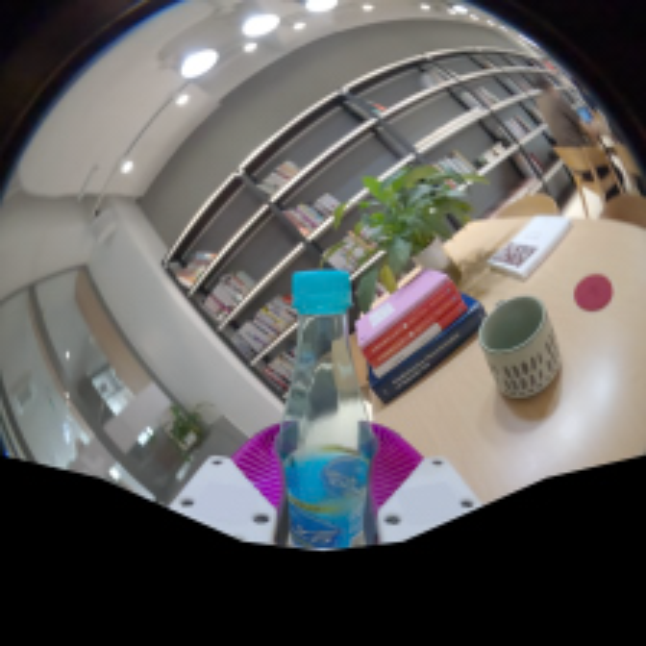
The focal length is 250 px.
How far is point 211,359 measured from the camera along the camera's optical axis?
2.08 metres

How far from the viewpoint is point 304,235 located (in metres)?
1.74

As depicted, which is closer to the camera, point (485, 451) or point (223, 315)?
point (485, 451)

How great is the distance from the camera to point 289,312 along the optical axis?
207.7 cm

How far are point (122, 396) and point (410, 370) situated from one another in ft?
8.66

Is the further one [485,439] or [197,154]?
[197,154]

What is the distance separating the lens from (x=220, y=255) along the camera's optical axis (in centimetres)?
184.8

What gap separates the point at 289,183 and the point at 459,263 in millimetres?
1420

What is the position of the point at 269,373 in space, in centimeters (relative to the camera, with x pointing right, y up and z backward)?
(-51.4, -48.2, -230.7)

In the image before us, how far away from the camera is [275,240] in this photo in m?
2.06

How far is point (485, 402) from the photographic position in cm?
27.3

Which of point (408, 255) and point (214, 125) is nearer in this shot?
point (408, 255)

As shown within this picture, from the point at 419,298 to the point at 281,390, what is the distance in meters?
2.09

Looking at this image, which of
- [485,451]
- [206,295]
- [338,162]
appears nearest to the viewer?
[485,451]

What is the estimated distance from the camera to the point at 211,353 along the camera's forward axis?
81.16 inches

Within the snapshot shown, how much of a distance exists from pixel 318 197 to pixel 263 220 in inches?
19.58

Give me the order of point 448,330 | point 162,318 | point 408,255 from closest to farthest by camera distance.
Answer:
point 448,330, point 408,255, point 162,318

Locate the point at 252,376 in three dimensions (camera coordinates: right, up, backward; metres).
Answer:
(-0.645, -0.486, -2.169)

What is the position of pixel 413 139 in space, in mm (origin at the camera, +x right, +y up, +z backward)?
(776, 1578, -1642)

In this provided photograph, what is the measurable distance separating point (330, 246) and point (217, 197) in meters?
1.03

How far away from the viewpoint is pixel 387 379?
438mm

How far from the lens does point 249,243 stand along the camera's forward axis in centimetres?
208.8

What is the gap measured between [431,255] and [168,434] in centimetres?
262.4
